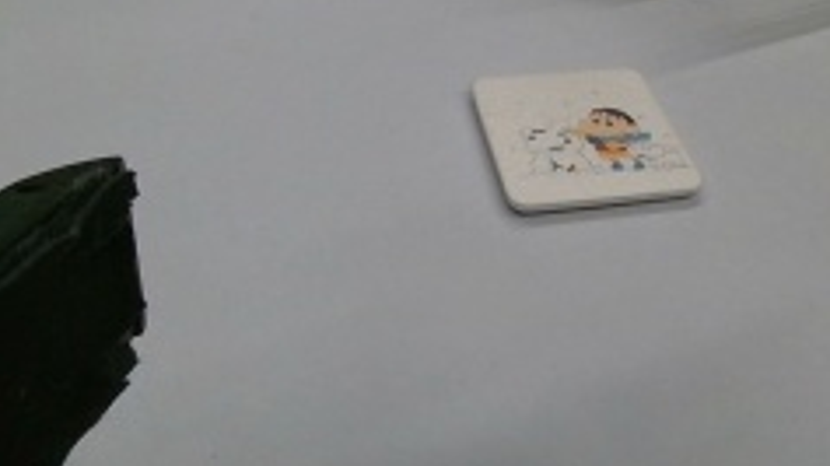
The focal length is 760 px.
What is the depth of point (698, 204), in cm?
21.8
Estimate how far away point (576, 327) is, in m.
0.185
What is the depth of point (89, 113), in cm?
22.9
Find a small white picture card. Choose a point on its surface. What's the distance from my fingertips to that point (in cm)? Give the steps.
Where the fingertips would meet: at (523, 229), depth ≈ 11.4 cm
Small white picture card: at (586, 145), depth ≈ 22.4 cm
Forward = object depth - fingertip depth = 22.4 - 11.4 = 11.0 cm
Right of the fingertips ≈ 2.8 cm
Down from the fingertips ≈ -1.7 cm
Distance = sqrt(forward^2 + right^2 + down^2) = sqrt(11.0^2 + 2.8^2 + (-1.7)^2) = 11.5 cm
